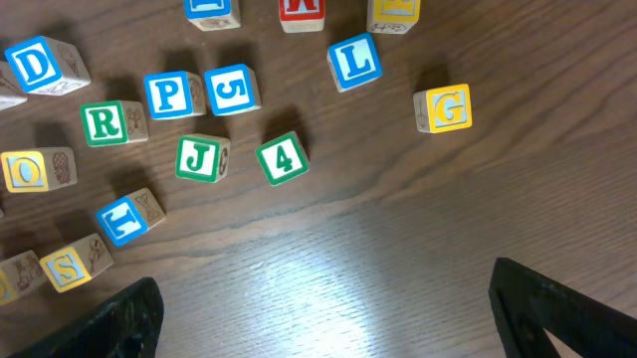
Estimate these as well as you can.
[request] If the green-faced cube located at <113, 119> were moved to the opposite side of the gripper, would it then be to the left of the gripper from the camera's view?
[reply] No.
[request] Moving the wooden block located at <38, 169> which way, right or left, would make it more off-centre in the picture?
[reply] Left.
